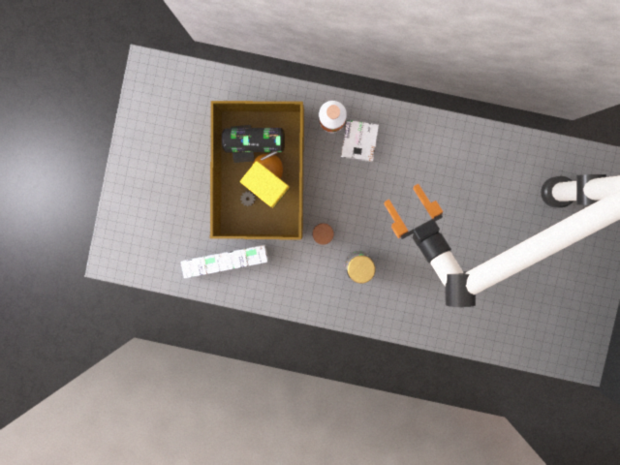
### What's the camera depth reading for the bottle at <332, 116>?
It's 1.35 meters away.

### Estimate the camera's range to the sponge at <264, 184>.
That's 1.38 meters.

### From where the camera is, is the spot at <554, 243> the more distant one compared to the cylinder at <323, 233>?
Nope.

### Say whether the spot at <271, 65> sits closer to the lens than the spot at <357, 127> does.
Nope.

